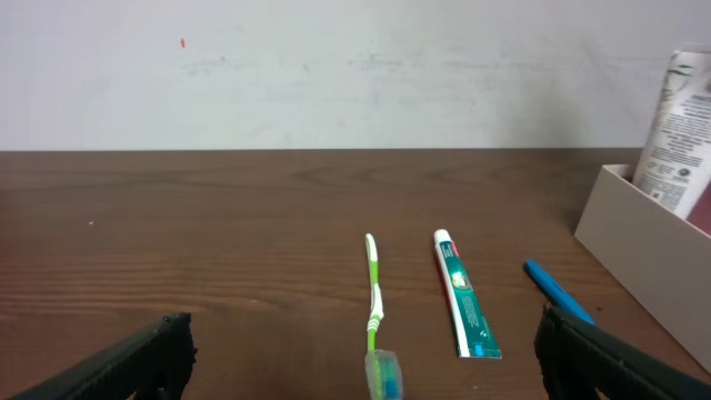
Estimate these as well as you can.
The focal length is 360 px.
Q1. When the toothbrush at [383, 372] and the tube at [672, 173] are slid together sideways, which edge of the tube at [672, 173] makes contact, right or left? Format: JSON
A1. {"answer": "left"}

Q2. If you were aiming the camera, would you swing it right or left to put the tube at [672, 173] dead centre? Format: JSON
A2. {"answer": "right"}

